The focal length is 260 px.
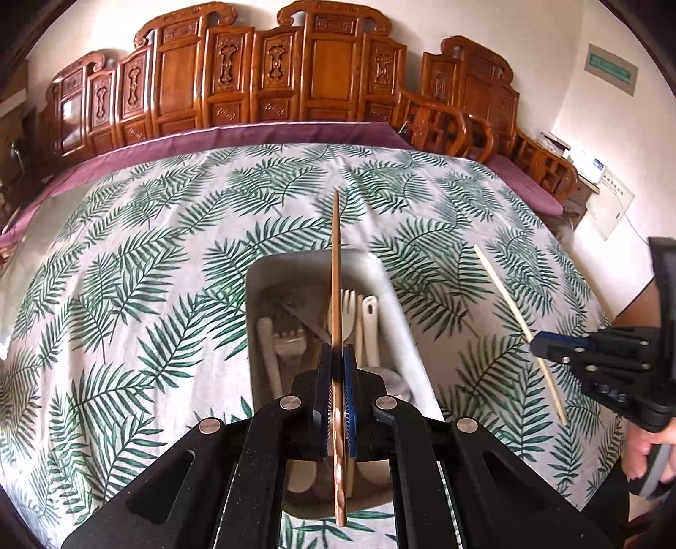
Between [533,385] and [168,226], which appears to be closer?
[533,385]

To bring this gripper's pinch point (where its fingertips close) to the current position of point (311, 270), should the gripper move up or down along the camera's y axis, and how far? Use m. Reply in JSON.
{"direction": "up", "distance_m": 0.051}

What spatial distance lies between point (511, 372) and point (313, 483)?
23.6cm

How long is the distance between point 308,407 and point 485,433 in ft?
0.191

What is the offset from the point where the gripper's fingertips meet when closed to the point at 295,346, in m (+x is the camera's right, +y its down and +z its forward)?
(-0.036, 0.015, 0.084)

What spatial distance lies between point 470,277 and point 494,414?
0.185m

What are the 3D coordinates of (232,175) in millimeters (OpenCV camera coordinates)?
(-188, -200, 406)

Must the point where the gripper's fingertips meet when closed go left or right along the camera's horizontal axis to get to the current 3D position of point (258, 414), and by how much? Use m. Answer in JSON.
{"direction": "left", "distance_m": 0.025}

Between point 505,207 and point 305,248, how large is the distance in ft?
1.580

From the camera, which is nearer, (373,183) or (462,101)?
(373,183)

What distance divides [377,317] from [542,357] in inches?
6.29

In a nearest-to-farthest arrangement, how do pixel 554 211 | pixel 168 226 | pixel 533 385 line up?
pixel 533 385 → pixel 168 226 → pixel 554 211

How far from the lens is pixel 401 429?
67mm

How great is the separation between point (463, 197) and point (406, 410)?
1.664 feet

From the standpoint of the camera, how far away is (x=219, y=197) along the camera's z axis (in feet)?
1.187

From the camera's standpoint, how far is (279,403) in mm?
80

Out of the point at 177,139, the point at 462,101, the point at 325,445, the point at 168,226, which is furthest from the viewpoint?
the point at 462,101

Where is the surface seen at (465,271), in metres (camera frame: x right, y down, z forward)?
(0.175, -0.022, 0.326)

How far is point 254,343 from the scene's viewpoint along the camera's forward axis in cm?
19.9

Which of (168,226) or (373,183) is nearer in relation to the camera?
(168,226)

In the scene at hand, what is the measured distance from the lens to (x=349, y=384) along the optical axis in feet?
0.296

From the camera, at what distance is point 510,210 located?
48.3 cm

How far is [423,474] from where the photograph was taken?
0.161 feet

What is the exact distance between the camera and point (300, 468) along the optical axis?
14.9 centimetres

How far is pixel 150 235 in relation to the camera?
11.61 inches

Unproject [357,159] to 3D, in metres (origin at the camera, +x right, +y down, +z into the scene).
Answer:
(0.041, -0.267, 0.495)

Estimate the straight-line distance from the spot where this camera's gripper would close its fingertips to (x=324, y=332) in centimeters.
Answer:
10.4
